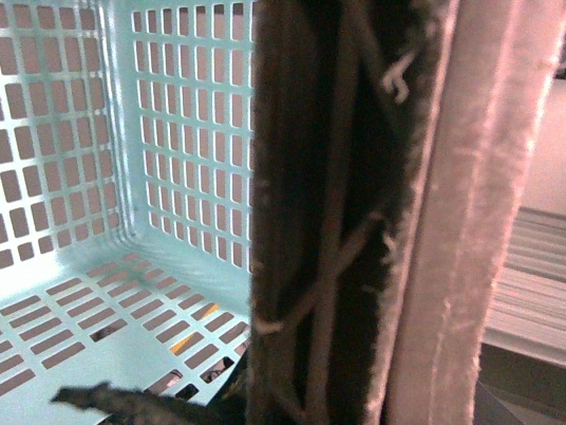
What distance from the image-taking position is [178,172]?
0.316 meters

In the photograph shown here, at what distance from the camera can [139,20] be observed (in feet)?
0.923

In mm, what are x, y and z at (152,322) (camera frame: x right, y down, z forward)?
(-86, 73, 282)

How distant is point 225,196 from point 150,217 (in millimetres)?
94

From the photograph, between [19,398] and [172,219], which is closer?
[19,398]

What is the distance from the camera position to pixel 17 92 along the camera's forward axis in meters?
0.269

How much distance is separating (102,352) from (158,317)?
0.040 meters

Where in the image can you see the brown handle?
(334, 204)

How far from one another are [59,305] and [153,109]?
0.494 ft

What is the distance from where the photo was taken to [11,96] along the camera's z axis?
267 mm

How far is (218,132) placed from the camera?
0.920 feet

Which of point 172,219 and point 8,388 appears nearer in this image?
point 8,388

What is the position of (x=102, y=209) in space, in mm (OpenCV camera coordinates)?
(-145, -2, 345)

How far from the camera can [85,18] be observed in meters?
0.284

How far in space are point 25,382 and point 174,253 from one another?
0.131 metres

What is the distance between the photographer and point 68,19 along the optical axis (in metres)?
0.277

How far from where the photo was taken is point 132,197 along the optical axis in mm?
352
